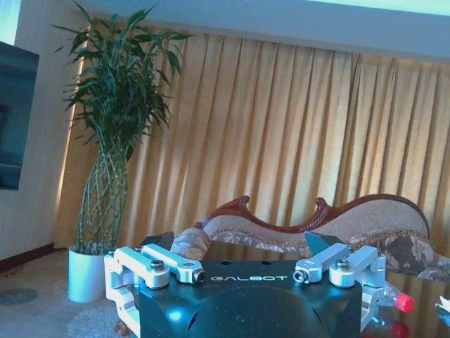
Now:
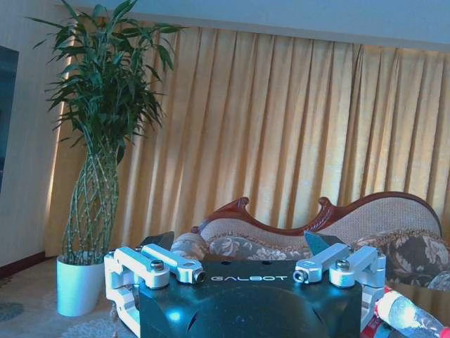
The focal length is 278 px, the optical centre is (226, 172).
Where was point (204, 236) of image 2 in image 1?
[207, 231]
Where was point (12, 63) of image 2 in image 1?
[32, 65]
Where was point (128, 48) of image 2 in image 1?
[140, 53]
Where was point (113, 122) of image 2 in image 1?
[125, 122]
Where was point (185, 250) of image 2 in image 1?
[190, 242]
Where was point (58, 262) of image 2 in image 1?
[70, 251]
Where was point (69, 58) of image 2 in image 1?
[82, 59]
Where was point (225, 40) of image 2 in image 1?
[230, 46]
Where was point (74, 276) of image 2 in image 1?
[85, 265]
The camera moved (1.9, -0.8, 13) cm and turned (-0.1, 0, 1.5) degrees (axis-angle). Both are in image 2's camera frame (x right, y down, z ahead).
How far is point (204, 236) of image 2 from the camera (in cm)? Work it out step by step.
In image 1: (207, 231)
Lens distortion: small
Corrected for the turn = (207, 231) rotated by (0.1, 0, -1.5) degrees = (209, 231)
Shift in x = 209 - 204 = 5 px, too small to triangulate
Depth: about 187.8 cm
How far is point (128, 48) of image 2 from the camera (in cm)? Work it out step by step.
In image 1: (140, 53)
Lens distortion: small
Corrected for the turn = (140, 53) rotated by (0.1, 0, -1.5) degrees = (137, 55)
Shift in x = 137 - 128 = 9 px, too small to triangulate
Depth: about 196.5 cm
